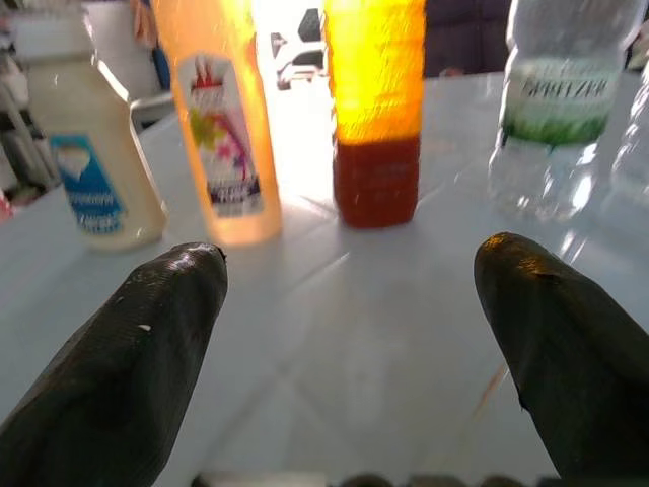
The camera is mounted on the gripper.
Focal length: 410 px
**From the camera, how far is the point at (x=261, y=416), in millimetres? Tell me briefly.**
Somewhere near 158 mm.

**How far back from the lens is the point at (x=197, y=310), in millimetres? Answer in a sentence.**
Its depth is about 82 mm.

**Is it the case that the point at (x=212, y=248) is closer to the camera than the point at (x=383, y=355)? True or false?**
True

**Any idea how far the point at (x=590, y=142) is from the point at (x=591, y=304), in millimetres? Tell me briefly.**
Somewhere around 212 mm.

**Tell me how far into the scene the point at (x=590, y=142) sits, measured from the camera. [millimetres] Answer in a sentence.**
It's about 233 mm away.

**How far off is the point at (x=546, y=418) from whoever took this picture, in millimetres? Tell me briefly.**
Close to 73 mm.

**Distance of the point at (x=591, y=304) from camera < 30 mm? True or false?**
False

